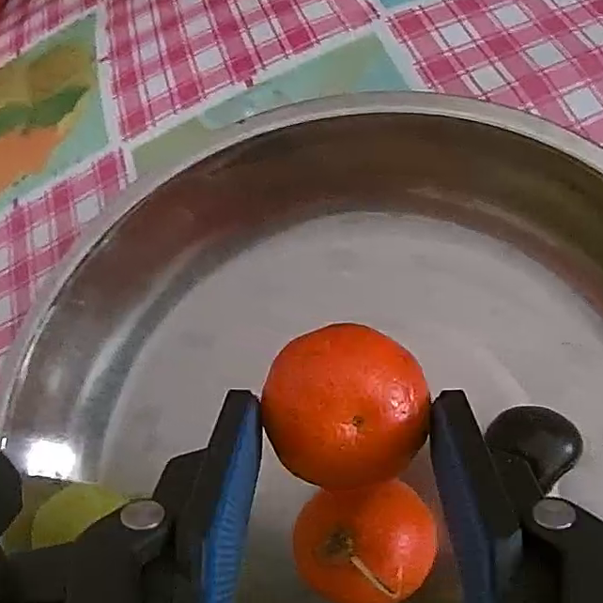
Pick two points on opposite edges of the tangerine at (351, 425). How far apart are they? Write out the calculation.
Real span: about 3.5 cm
Endpoints: (320, 329), (371, 483)
Span in pixels = sqrt((371 - 320)^2 + (483 - 329)^2) = 162 px
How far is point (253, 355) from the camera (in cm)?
18.1
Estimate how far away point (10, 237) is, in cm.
23.0
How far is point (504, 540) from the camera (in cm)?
7.2
